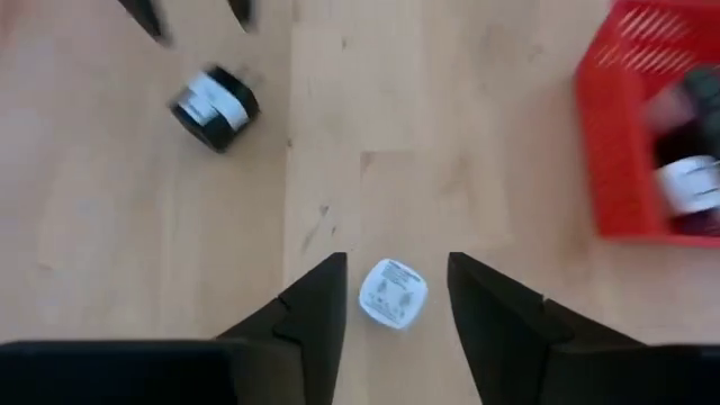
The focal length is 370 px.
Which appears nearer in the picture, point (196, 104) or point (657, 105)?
point (196, 104)

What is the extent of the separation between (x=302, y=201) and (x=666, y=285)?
0.23 metres

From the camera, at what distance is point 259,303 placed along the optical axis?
20.4cm

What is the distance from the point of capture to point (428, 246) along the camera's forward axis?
219mm

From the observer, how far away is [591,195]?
23.4 centimetres

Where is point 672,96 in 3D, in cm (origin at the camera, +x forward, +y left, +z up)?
(22.9, -19.7, 6.9)

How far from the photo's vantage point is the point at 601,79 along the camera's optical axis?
230mm

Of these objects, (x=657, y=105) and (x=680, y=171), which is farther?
(x=657, y=105)

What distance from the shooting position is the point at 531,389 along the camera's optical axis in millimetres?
62

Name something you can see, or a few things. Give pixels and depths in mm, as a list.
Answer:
- small white-and-blue plug (393, 294): 175 mm
- black roll (215, 108): 201 mm

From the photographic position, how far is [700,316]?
21.6cm

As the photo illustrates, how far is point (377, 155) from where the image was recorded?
0.766ft

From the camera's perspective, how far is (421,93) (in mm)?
249

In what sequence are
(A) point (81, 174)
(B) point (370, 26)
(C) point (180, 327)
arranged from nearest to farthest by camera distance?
(C) point (180, 327) < (A) point (81, 174) < (B) point (370, 26)

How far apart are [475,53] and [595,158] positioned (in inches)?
4.27

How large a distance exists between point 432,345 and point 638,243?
0.485 ft

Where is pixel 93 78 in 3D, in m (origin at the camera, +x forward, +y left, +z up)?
(0.237, 0.177, 0.083)

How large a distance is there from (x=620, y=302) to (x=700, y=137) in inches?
4.21
